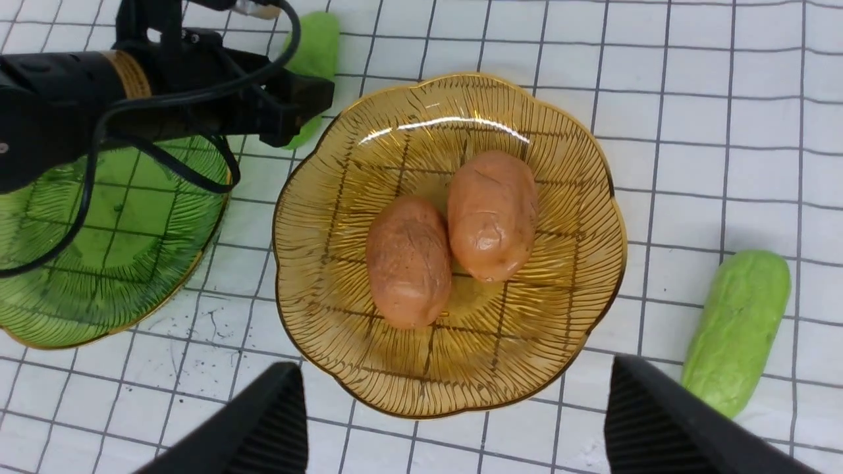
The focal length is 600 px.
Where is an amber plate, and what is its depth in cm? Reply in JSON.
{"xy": [475, 363], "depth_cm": 42.7}
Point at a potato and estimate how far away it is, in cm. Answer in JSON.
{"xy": [408, 252], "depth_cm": 39.6}
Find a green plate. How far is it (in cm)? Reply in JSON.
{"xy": [86, 297], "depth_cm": 49.6}
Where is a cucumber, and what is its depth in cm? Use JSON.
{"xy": [745, 307], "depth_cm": 36.8}
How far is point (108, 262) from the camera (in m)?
0.504
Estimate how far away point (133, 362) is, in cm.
47.5
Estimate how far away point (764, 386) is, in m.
0.394
